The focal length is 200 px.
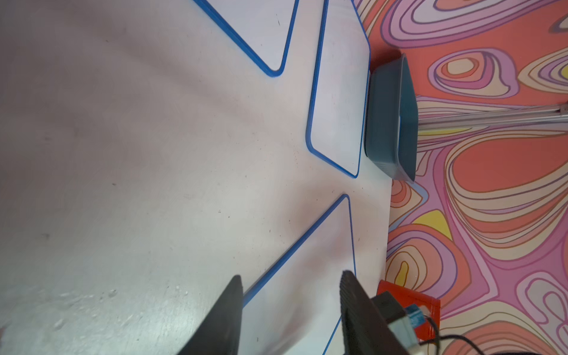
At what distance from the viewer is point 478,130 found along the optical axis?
65.4cm

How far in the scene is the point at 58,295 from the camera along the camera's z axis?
102mm

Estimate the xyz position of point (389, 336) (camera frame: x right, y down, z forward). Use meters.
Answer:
(0.033, 0.046, 0.062)

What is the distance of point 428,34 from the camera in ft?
1.38

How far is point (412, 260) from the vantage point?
690mm

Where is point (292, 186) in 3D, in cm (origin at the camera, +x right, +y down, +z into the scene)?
(1.1, 1.1, 25.4)

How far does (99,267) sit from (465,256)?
0.85 metres

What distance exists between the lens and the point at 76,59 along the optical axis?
0.10m

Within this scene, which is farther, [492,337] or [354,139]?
[492,337]

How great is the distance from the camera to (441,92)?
1.912ft

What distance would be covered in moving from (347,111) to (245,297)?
332mm

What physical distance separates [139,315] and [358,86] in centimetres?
46.1

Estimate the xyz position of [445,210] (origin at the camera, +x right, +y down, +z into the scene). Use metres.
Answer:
(0.536, 0.104, 0.662)

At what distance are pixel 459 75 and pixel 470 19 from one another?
169mm

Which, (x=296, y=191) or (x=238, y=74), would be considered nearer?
(x=238, y=74)

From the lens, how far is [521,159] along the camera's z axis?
58.1cm

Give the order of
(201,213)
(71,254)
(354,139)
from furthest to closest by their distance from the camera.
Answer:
1. (354,139)
2. (201,213)
3. (71,254)

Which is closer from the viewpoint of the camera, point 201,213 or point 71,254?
point 71,254

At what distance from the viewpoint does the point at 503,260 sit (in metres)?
0.56

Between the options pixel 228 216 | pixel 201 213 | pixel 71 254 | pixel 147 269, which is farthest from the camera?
pixel 228 216

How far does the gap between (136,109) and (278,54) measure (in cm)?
15.6

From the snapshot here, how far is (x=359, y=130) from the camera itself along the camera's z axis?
42.9 cm

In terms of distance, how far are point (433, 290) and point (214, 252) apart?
0.77 m
